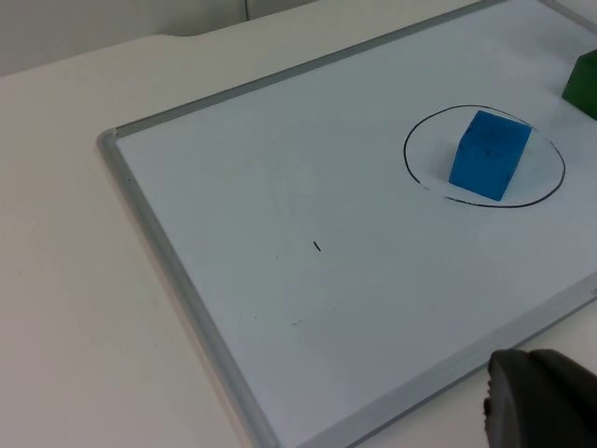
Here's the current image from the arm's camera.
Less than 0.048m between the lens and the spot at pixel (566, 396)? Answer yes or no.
no

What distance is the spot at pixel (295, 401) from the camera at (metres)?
~0.394m

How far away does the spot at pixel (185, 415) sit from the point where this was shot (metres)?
~0.389m

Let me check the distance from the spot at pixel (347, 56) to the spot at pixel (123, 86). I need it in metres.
~0.254m

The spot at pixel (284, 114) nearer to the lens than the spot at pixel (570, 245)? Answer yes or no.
no

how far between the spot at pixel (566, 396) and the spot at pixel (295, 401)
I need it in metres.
~0.315m

